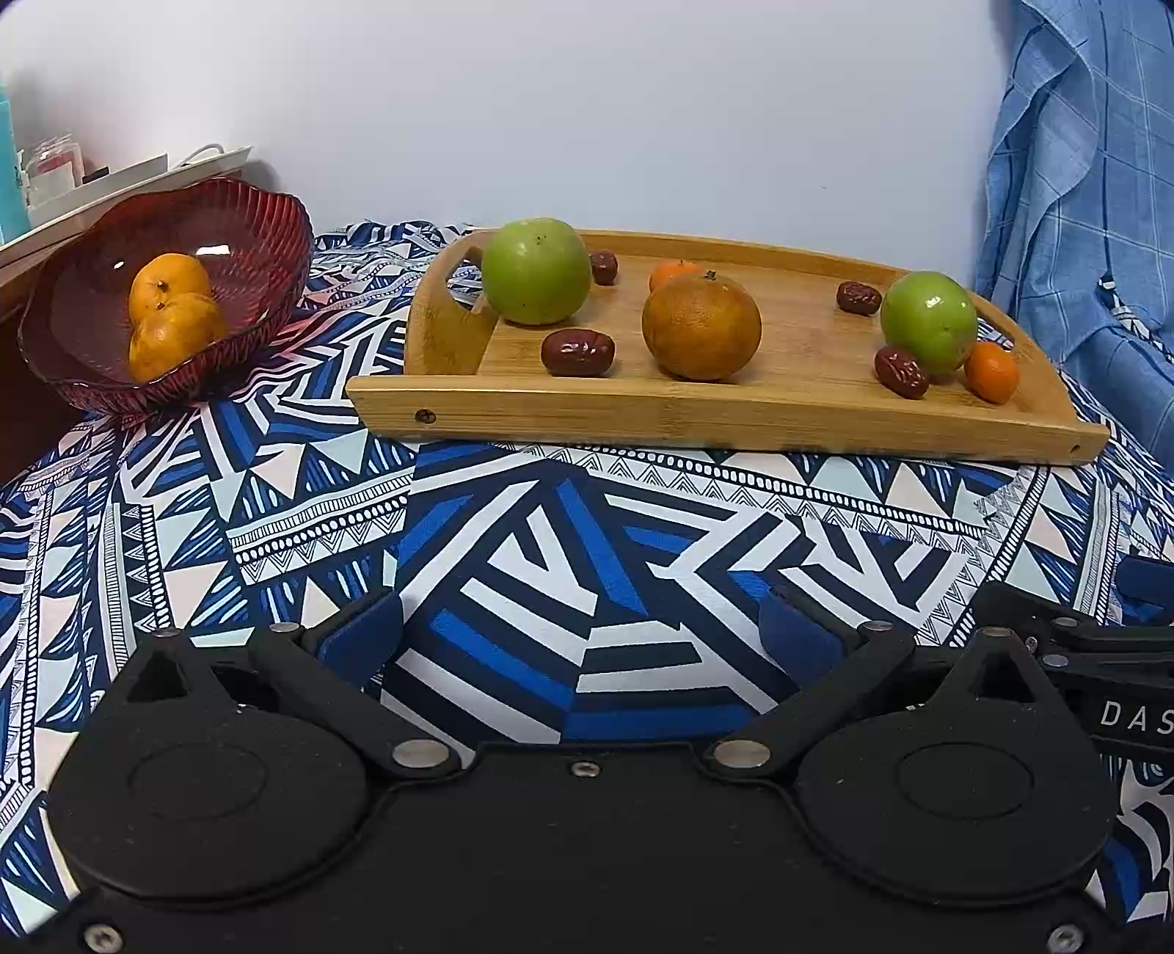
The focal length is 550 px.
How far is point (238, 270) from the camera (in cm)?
31.6
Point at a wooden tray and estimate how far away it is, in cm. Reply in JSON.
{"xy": [784, 392], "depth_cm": 19.9}
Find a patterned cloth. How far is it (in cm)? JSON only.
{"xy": [580, 591], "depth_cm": 16.2}
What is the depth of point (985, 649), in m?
0.072
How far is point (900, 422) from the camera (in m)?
0.198
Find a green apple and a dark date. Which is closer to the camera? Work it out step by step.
Green apple: pixel (536, 263), depth ≈ 25.3 cm
Dark date: pixel (572, 352), depth ≈ 22.7 cm
Compare the depths: 22.7 < 25.3
Answer: dark date
